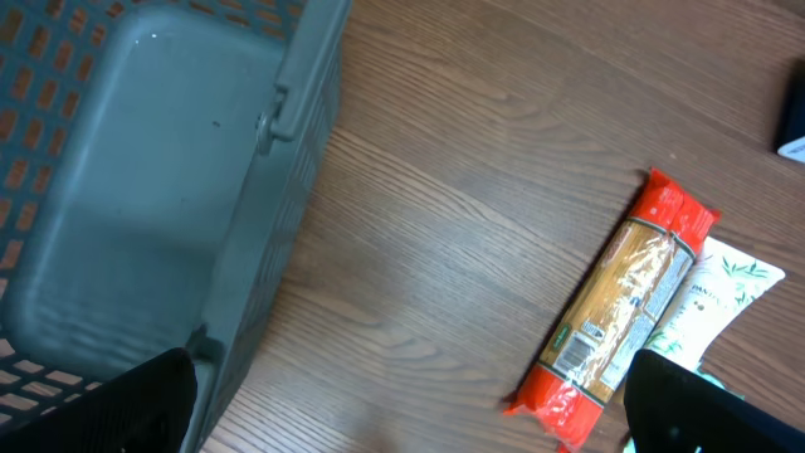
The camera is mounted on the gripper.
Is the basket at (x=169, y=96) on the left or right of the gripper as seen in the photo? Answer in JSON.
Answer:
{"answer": "left"}
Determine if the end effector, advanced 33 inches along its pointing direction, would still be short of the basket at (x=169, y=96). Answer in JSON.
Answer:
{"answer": false}
